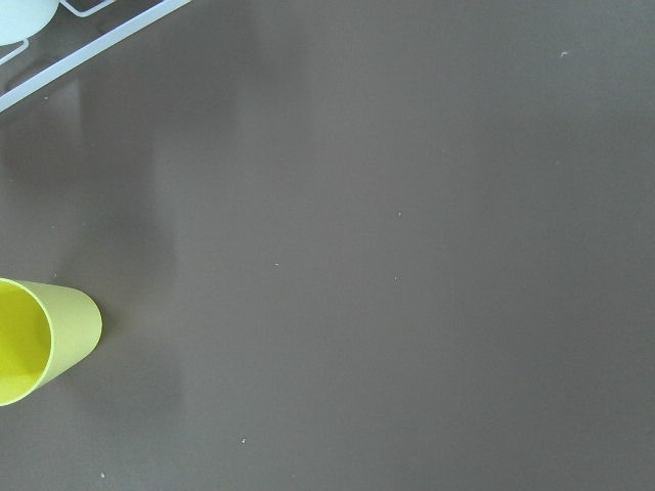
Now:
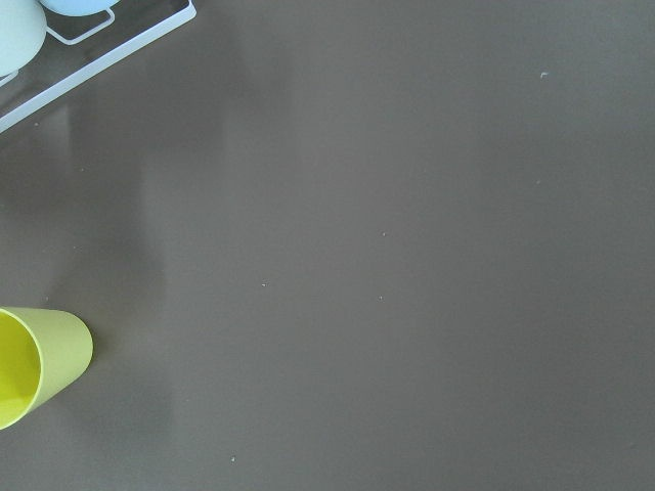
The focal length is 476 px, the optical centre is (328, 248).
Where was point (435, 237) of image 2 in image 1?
[450, 219]
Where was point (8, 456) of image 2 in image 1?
[15, 435]
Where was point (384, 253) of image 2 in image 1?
[398, 233]
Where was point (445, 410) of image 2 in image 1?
[458, 394]
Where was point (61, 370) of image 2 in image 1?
[71, 346]
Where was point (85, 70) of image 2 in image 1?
[96, 43]
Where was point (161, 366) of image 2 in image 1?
[171, 346]
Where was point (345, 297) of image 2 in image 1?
[358, 278]
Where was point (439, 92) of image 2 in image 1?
[457, 71]
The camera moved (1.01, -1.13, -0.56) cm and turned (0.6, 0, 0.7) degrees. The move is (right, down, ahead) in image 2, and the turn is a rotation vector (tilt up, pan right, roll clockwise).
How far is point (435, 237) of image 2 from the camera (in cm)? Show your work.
Match in image 1: (450, 219)
Lens distortion: small
Without the rotation = (450, 219) rotated by (-0.6, 0, -0.7) degrees = (450, 223)
Shift in x = 450 − 435 = 15 px
Pixels from centre = 450 − 328 = 122 px
Depth = (focal length × move right − pixels from centre × move ahead) ÷ shift = (476 × 1.01 − 122 × (-0.56)) ÷ 15 = (480.76 − (-68.32)) ÷ 15 = 549.08 ÷ 15 = 36.6 cm
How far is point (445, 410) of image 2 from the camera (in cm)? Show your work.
Match in image 1: (458, 394)
Lens distortion: small
Without the rotation = (458, 394) rotated by (-0.6, 0, -0.7) degrees = (460, 398)
Shift in x = 460 − 445 = 15 px
Pixels from centre = 460 − 328 = 132 px
Depth = (focal length × move right − pixels from centre × move ahead) ÷ shift = (476 × 1.01 − 132 × (-0.56)) ÷ 15 = (480.76 − (-73.92)) ÷ 15 = 554.68 ÷ 15 = 37.0 cm
